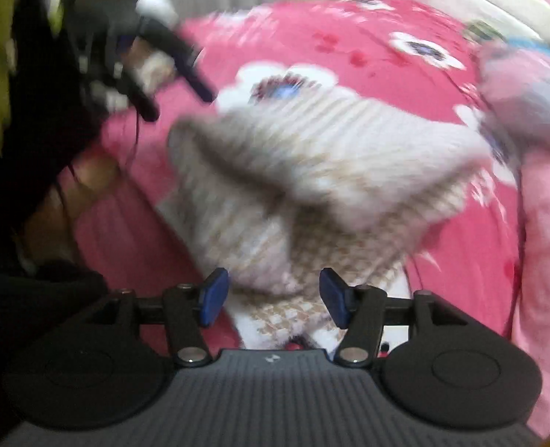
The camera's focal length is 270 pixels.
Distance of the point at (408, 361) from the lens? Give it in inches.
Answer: Approx. 2.1 inches.
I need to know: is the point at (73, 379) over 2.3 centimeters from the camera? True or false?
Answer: True.
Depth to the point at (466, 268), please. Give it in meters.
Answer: Approx. 0.252 meters.
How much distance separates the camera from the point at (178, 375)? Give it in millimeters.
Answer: Approx. 50 millimeters.
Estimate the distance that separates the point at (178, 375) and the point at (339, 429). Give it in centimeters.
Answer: Approx. 3.5 centimeters.
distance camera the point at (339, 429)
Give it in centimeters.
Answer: Approx. 3.6 centimeters.
